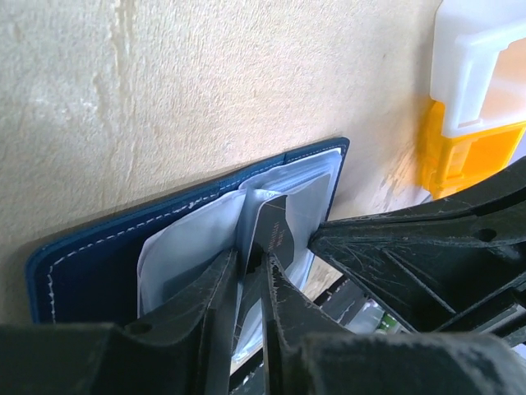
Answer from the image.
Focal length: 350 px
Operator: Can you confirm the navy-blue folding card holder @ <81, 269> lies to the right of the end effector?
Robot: no
